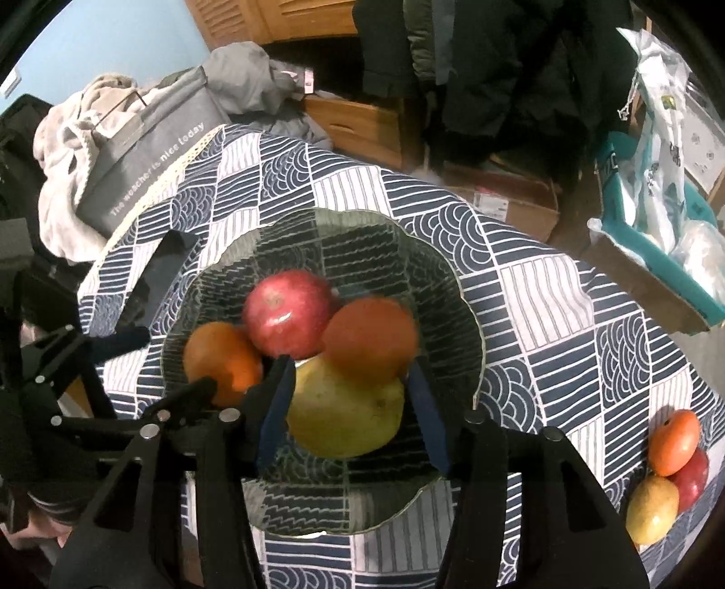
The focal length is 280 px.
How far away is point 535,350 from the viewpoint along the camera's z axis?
169 millimetres

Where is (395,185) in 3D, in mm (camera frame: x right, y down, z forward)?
(43, -104, 254)

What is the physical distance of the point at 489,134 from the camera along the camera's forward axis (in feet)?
1.164

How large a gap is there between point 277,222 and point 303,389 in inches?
7.02

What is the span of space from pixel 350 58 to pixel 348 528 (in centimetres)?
93.4

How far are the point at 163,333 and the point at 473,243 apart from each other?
32.4 centimetres

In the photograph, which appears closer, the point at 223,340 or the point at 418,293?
the point at 223,340

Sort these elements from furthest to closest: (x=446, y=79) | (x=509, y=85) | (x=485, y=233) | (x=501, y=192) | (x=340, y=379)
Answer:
1. (x=501, y=192)
2. (x=446, y=79)
3. (x=509, y=85)
4. (x=485, y=233)
5. (x=340, y=379)

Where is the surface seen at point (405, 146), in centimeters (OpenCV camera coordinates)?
(14.3, -38.3, 65.1)

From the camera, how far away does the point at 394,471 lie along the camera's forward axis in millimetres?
164

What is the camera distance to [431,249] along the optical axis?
0.183 metres

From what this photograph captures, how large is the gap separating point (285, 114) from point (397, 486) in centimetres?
84.2

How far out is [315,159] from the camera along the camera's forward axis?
287mm

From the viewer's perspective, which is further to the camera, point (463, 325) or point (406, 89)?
point (406, 89)

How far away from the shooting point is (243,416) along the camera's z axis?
7.5 centimetres

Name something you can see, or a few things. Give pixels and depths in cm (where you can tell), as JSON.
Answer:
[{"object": "glass bowl", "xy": [458, 290]}, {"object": "patterned cloth", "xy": [566, 290], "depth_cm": 17.4}, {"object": "yellow-green pear", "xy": [344, 416], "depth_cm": 13.6}]

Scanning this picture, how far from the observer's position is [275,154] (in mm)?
320

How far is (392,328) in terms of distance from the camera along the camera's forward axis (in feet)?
0.448
